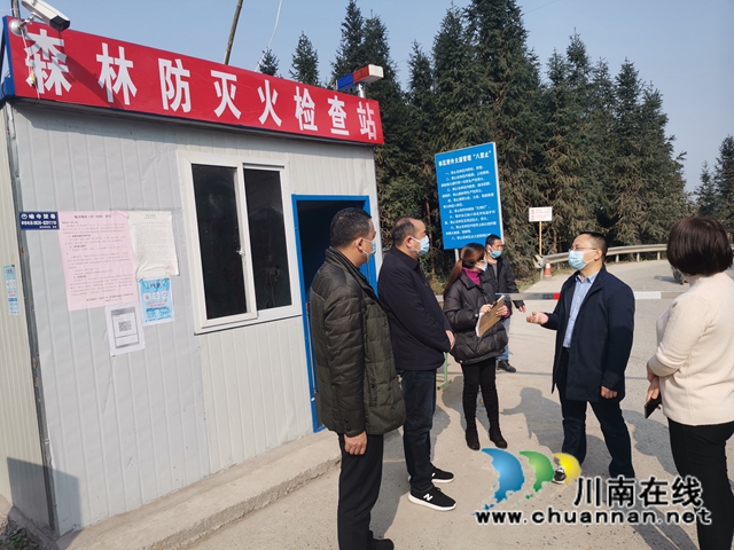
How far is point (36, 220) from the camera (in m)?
3.17
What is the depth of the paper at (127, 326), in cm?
352.7
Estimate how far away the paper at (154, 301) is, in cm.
368.8
